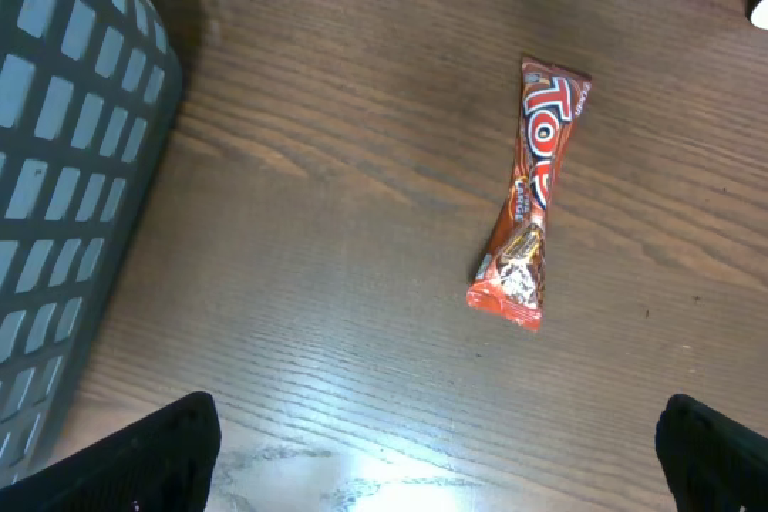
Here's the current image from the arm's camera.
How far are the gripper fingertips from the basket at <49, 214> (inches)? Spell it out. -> nine inches
